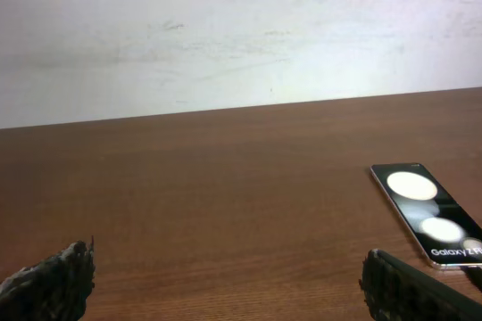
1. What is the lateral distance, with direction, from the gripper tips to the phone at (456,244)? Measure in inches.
9.0 in to the right
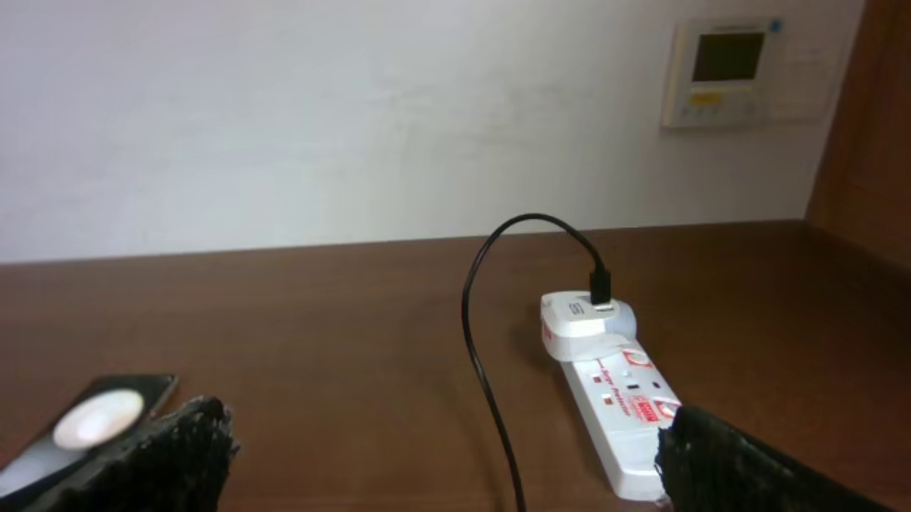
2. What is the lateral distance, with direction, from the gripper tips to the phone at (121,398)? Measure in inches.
10.3 in to the left
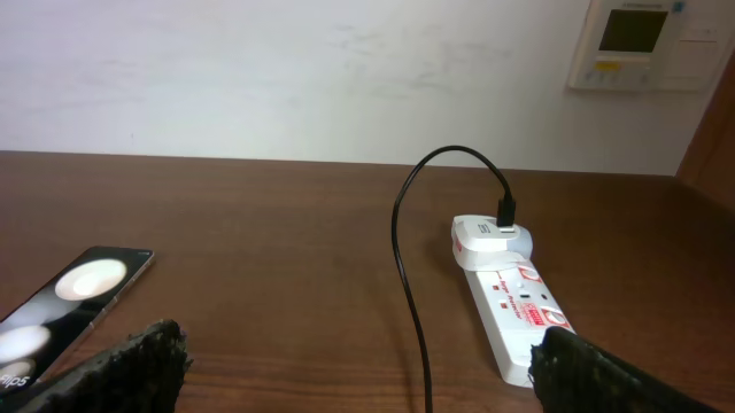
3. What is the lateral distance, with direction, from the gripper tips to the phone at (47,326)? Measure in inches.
10.1 in to the left
